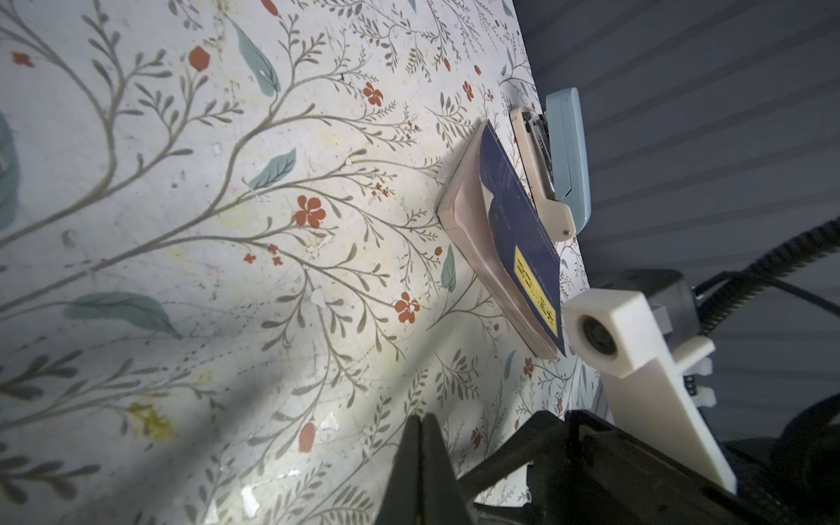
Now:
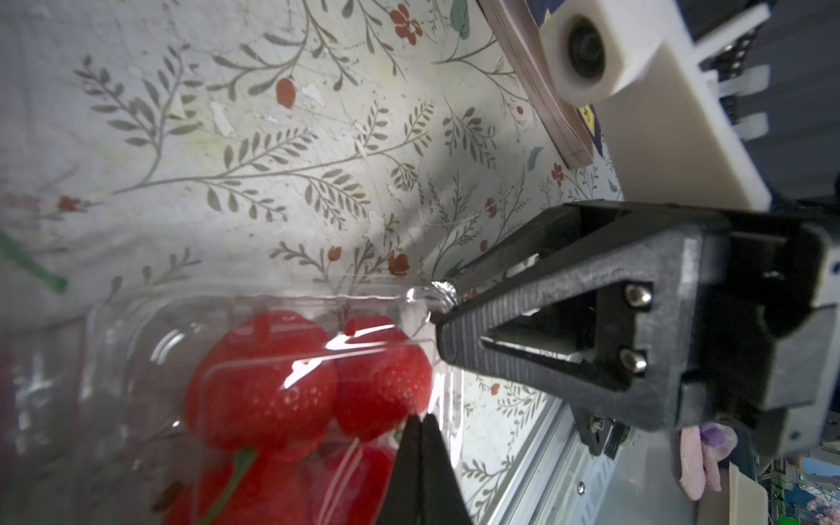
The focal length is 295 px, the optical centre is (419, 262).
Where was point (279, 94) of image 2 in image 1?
[301, 442]
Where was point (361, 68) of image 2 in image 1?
[370, 371]
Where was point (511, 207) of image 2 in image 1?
[492, 425]
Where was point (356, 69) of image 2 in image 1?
[366, 375]
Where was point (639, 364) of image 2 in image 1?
out of view
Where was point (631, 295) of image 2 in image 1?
moved
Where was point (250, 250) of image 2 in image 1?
out of view
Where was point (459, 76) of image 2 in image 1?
[448, 327]
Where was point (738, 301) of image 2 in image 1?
moved
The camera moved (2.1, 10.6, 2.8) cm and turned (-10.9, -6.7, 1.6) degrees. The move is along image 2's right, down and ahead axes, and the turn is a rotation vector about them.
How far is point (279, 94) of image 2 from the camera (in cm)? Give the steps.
Match in image 1: (301, 442)
Lens distortion: small, but non-square pixels can throw off triangulation
Depth ≈ 11.1 cm
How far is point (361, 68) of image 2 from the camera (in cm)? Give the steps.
Match in image 1: (370, 371)
Lens distortion: small, but non-square pixels can throw off triangulation
Depth ≈ 13.4 cm
